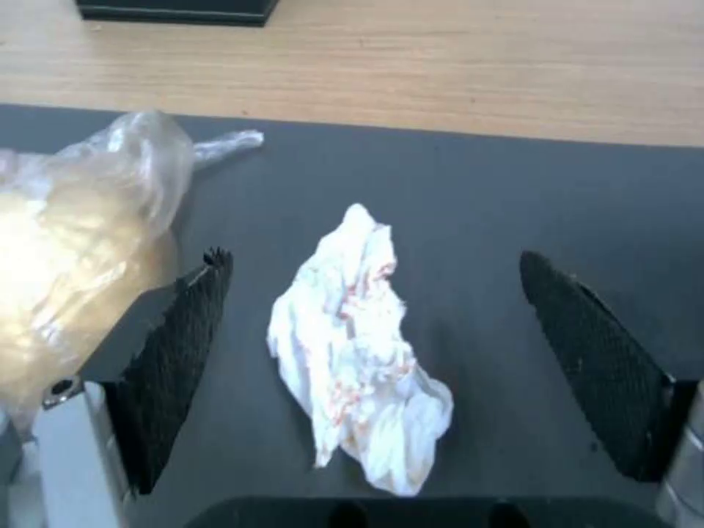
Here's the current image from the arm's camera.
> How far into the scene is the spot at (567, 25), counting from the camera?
352 millimetres
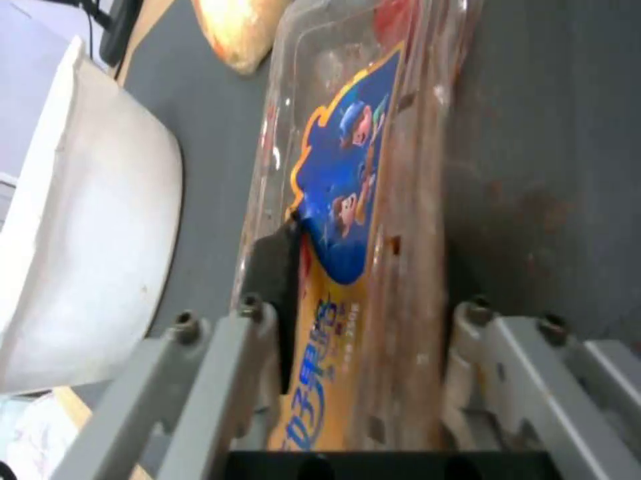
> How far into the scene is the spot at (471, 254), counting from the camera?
118 millimetres
